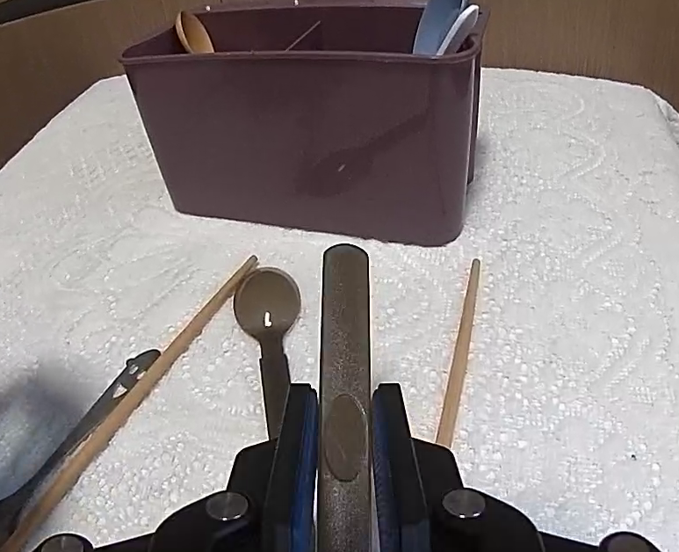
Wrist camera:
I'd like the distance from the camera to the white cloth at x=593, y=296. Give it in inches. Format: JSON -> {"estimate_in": 9.5}
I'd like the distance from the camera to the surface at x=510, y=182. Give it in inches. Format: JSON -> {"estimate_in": 12.3}
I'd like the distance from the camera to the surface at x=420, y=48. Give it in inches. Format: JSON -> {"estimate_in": 10.6}
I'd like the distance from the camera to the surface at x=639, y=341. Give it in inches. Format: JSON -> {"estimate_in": 8.5}
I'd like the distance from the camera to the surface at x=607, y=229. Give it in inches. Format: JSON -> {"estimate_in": 10.7}
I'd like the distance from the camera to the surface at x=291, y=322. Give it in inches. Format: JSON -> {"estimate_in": 9.8}
